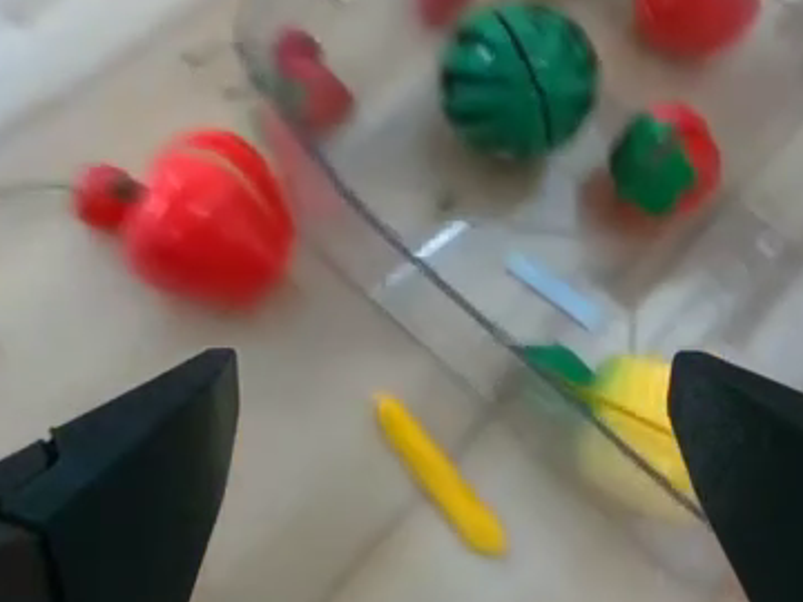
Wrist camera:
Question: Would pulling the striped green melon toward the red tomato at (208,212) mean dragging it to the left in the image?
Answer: yes

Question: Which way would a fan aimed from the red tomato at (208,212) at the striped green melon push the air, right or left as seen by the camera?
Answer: right

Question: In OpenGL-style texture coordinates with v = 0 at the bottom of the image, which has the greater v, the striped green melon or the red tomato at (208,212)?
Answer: the striped green melon

